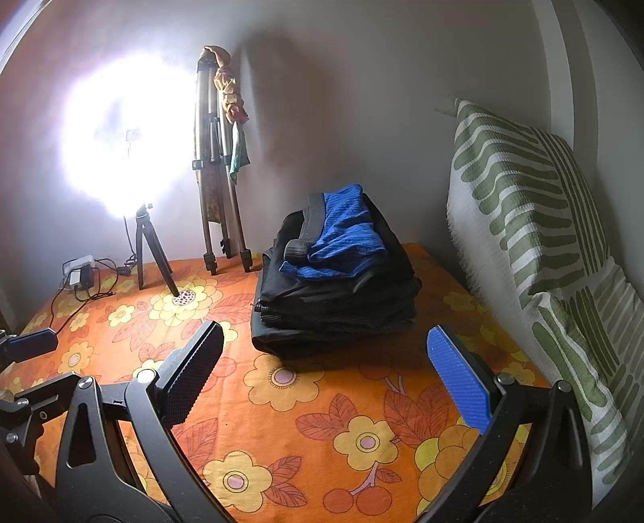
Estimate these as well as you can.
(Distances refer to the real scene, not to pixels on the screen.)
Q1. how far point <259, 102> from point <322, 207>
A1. Roughly 30 centimetres

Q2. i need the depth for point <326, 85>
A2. Roughly 47 centimetres

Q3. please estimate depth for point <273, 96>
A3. Roughly 46 centimetres

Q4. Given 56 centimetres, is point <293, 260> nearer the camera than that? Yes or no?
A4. Yes

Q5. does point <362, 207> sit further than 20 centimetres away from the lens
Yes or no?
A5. Yes

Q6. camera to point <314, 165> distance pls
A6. Roughly 55 centimetres

